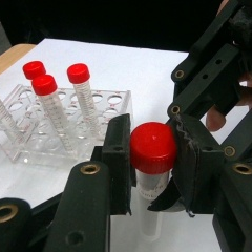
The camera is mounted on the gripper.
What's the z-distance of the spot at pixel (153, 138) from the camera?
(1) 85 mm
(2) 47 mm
(1) 85 mm
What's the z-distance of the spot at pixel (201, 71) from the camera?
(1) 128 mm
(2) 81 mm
(1) 128 mm
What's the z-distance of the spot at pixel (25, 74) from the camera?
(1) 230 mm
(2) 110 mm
(1) 230 mm
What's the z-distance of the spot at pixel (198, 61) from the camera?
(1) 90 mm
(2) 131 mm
(2) 131 mm
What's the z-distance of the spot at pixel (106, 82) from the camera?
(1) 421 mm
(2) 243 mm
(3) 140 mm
(1) 421 mm
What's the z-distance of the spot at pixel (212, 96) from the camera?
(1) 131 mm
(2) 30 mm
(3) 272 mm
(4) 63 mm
(1) 131 mm
